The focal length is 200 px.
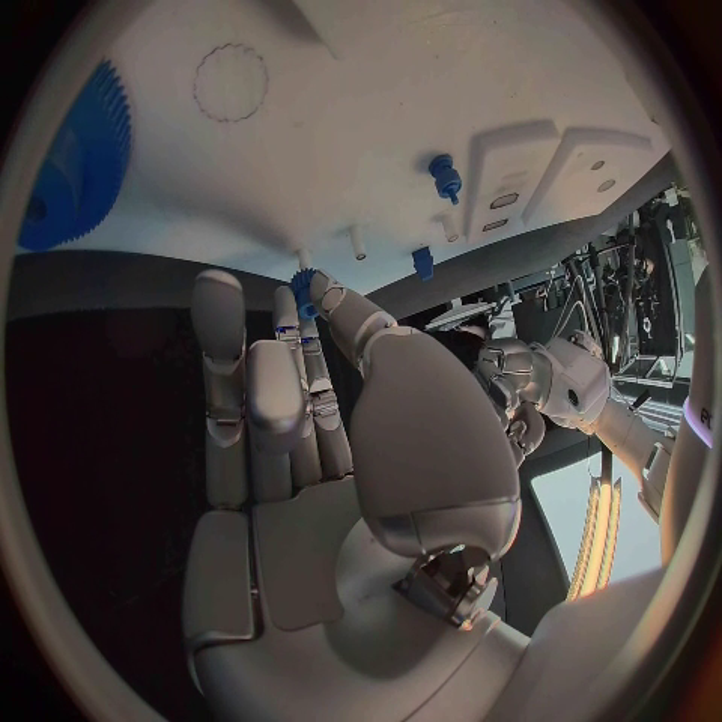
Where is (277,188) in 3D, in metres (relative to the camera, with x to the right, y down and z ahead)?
(-0.037, -0.065, 0.078)

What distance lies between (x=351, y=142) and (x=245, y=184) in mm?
48

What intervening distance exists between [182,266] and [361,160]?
0.121 m

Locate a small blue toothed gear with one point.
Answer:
(304, 286)

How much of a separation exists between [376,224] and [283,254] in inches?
2.71

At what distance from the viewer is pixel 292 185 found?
0.080 metres

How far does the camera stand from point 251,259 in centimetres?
12.1

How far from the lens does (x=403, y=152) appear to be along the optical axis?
0.076m

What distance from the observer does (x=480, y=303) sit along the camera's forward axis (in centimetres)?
132.2

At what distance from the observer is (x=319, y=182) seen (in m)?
0.084

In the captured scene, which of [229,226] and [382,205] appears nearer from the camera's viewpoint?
[229,226]

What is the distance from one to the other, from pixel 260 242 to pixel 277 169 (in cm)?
4.9

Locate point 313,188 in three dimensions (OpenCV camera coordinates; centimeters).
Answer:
(-2.1, -6.9, 8.6)

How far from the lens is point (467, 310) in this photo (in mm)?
1359

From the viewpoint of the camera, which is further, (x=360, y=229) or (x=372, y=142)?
(x=360, y=229)

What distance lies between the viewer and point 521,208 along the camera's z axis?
11.9cm

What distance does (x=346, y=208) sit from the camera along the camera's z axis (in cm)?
10.8

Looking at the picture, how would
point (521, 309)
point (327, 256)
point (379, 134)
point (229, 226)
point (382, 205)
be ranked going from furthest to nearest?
point (521, 309) > point (327, 256) > point (382, 205) > point (229, 226) > point (379, 134)
